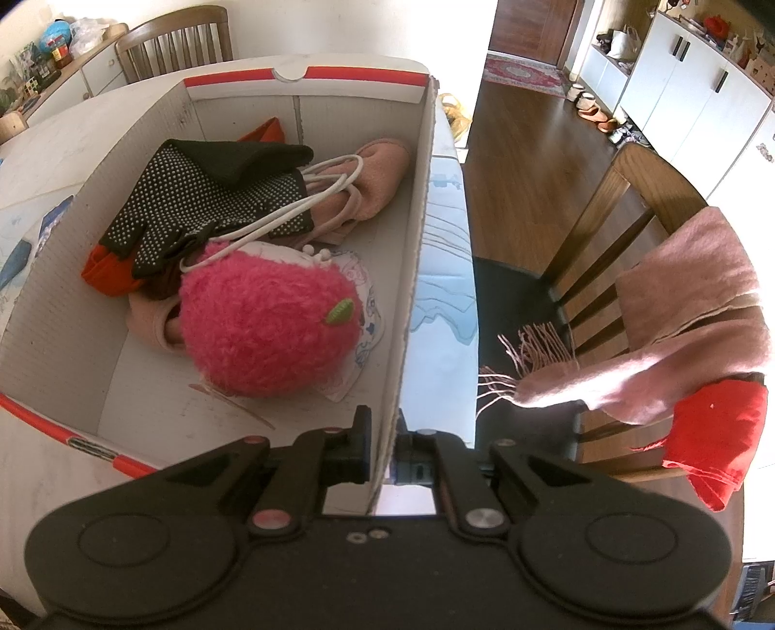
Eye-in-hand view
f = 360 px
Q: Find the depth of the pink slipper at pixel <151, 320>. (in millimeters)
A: 196 millimeters
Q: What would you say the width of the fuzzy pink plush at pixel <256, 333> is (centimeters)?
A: 6.3 centimeters
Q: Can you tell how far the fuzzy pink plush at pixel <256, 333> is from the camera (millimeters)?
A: 146 millimeters
